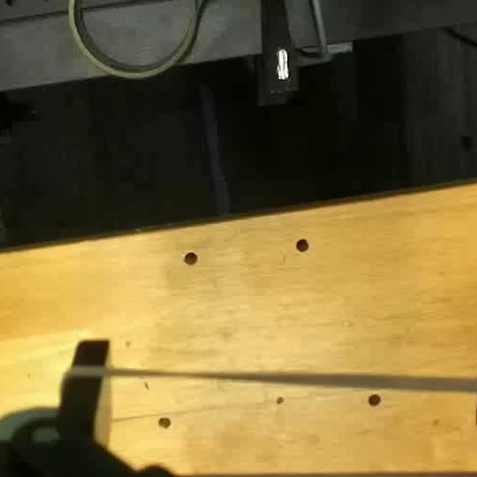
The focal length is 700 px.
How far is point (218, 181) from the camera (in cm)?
150.4
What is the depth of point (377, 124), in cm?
144.5
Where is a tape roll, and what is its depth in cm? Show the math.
Location: (115, 67)
Opposite edges: (68, 11), (199, 11)
Span in the image = 199 - 68 = 131 px
Actual span ≈ 10.3 cm
Depth = focal length · actual span / span in the image = 700 · 10.3 / 131 = 55.0 cm
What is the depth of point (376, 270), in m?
0.493
